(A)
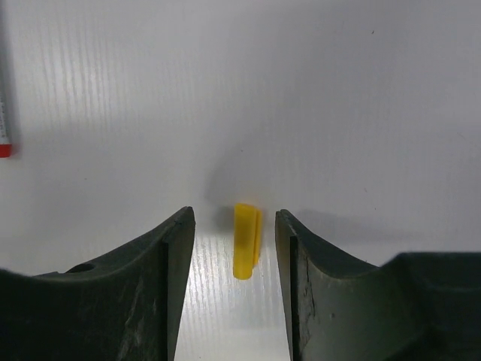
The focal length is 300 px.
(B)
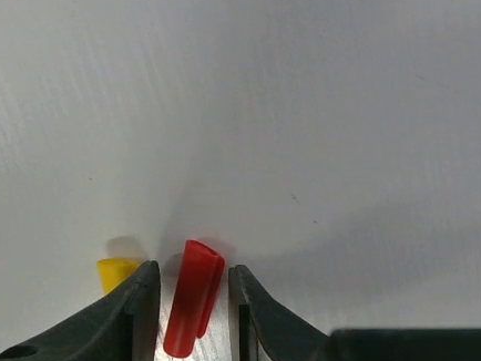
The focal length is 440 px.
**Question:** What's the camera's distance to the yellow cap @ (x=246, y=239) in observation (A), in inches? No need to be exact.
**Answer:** Roughly 6 in

